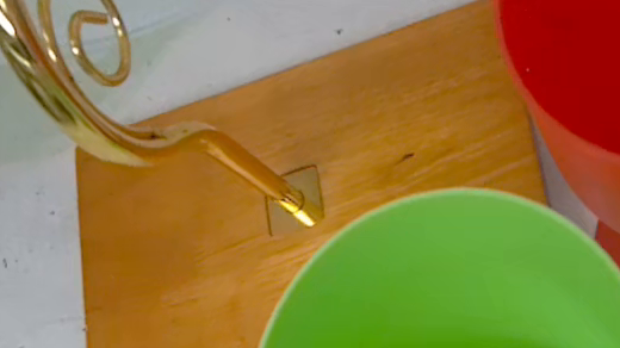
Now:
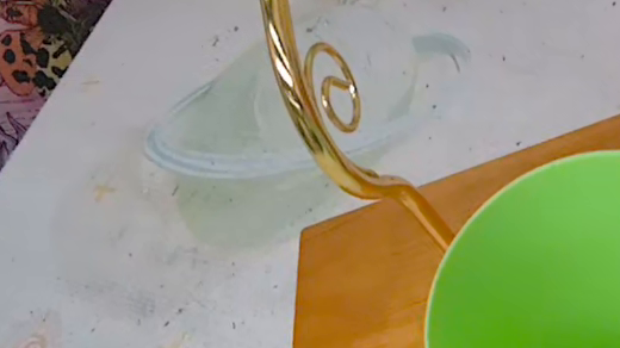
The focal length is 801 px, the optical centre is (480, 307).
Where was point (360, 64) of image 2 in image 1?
out of view
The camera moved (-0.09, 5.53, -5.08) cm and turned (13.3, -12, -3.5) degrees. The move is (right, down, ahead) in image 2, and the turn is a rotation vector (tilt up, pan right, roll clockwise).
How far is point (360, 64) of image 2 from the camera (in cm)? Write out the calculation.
In image 1: out of view, so can't triangulate
Depth ≈ 54.8 cm
